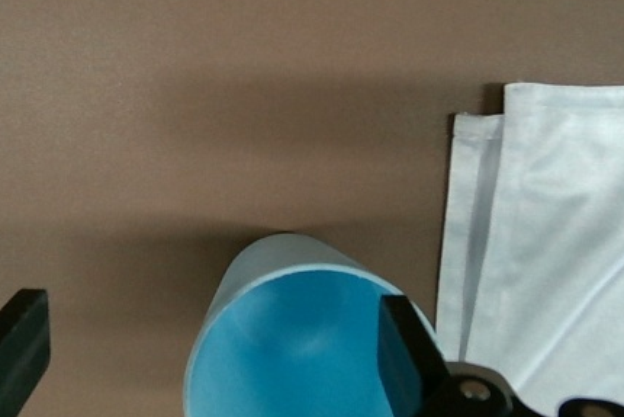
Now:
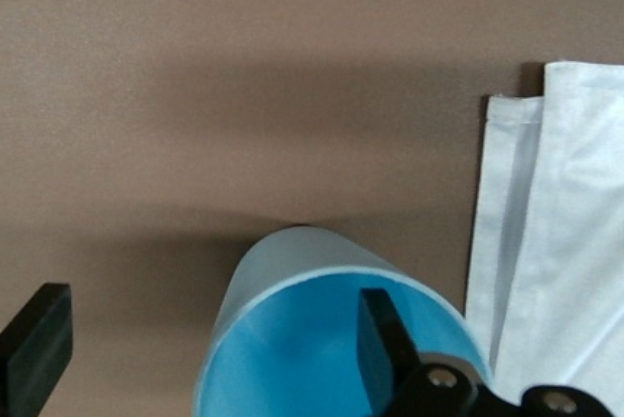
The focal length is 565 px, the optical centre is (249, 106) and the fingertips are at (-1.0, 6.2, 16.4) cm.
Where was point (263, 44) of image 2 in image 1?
[250, 68]
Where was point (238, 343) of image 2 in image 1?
[227, 337]
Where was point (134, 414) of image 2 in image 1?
[127, 404]
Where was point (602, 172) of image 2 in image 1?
[558, 182]
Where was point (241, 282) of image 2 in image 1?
[228, 280]
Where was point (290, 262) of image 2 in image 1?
[271, 261]
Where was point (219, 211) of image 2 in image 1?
[211, 219]
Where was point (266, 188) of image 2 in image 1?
[253, 197]
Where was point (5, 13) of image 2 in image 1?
[16, 41]
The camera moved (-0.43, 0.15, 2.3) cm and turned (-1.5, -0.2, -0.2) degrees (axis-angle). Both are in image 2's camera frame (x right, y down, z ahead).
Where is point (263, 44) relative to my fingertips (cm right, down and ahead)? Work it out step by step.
In image 1: (250, 68)
Lens distortion: small
Corrected for the turn = (250, 68) rotated by (1.5, 0.2, 0.2) degrees = (252, 53)
Shift in x = 252 − 263 = -11 px
Pixels from centre = 252 − 249 = 3 px
Depth = (focal length × move right − pixels from centre × move ahead) ÷ shift = (565 × (-0.43) − 3 × 2.3) ÷ (-11) = (-242.95 − 6.9) ÷ (-11) = -249.85 ÷ (-11) = 22.7 cm
Right of the camera = (x − centre x) × depth ÷ focal length = (263 − 249) × 22.7 ÷ 565 = 0.6 cm
Down from the camera = (y − centre y) × depth ÷ focal length = (44 − 106) × 22.7 ÷ 565 = -2.5 cm
Offset = (right, down, depth) − fingertips = (0.6, -2.5, 22.7) − (-1.0, 6.2, 16.4) = (1.6, -8.7, 6.3) cm
Is that point where the fingertips would close? no
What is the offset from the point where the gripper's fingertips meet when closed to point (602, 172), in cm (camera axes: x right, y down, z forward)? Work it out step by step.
In image 1: (558, 182)
Lens distortion: small
Corrected for the turn = (558, 182) rotated by (1.5, 0.2, 0.2) degrees = (559, 168)
Shift in x = 559 − 602 = -43 px
Pixels from centre = 559 − 249 = 310 px
Depth = (focal length × move right − pixels from centre × move ahead) ÷ shift = (565 × (-0.43) − 310 × 2.3) ÷ (-43) = (-242.95 − 713) ÷ (-43) = -955.95 ÷ (-43) = 22.2 cm
Right of the camera ≈ 14.1 cm
Down from the camera ≈ 2.6 cm
Offset = (right, down, depth) − fingertips = (14.1, 2.6, 22.2) − (-1.0, 6.2, 16.4) = (15.1, -3.6, 5.8) cm
Is that point where the fingertips would close? no
